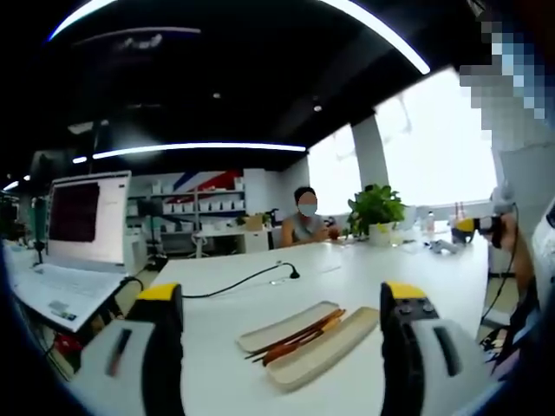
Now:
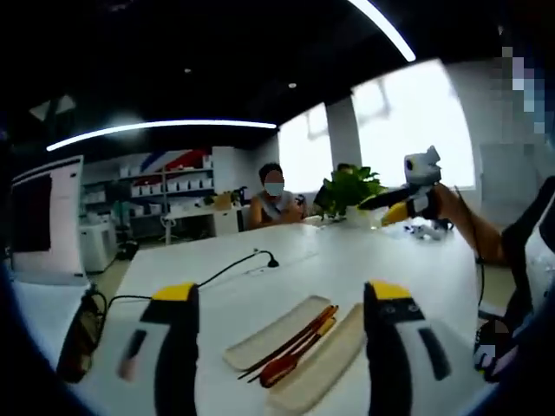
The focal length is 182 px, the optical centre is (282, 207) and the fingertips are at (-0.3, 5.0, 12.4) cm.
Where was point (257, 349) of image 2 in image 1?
[268, 337]
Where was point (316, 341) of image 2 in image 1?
[319, 335]
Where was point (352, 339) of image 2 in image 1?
[351, 335]
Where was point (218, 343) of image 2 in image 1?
[234, 331]
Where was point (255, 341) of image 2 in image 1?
[267, 331]
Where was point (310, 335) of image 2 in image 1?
[316, 330]
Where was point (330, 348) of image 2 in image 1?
[329, 341]
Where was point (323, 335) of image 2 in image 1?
[326, 331]
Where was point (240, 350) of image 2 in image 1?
[253, 336]
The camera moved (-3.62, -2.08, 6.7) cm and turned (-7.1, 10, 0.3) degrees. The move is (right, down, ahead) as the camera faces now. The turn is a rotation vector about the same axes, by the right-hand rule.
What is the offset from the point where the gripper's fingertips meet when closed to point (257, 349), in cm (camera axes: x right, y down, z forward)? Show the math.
Match in image 1: (268, 337)
Lens distortion: too large to triangulate
Depth ≈ 22.3 cm
Right of the camera ≈ -3.9 cm
Down from the camera ≈ 22.8 cm
Offset = (right, down, depth) - fingertips = (-3.9, 22.8, 22.3) - (-0.3, 5.0, 12.4) = (-3.6, 17.8, 9.9) cm
Between the fingers? no
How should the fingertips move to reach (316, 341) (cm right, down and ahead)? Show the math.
Match in image 1: (319, 335)
Lens distortion: too large to triangulate
Depth ≈ 23.3 cm
Right of the camera ≈ 5.4 cm
Down from the camera ≈ 22.0 cm
Offset = (right, down, depth) - fingertips = (5.4, 22.0, 23.3) - (-0.3, 5.0, 12.4) = (5.7, 17.0, 10.9) cm
Between the fingers? no
